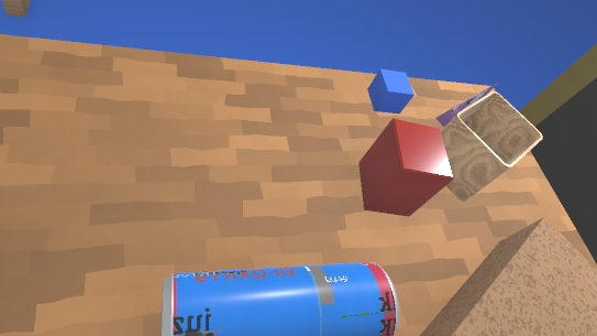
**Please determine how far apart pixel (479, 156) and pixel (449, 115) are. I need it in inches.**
approx. 3.5 inches

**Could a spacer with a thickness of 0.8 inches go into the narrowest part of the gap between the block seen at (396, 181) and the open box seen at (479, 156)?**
yes

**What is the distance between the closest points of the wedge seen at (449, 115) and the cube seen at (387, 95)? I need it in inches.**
approx. 1.8 inches

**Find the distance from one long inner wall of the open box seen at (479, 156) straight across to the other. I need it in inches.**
approx. 2.3 inches

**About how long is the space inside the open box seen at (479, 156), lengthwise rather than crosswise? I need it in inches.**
approx. 2.9 inches

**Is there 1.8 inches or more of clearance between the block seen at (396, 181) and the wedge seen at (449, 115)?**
yes

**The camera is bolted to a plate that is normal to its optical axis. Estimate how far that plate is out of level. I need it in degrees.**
approx. 37°

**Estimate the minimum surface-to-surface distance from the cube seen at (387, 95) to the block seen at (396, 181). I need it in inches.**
approx. 2.7 inches

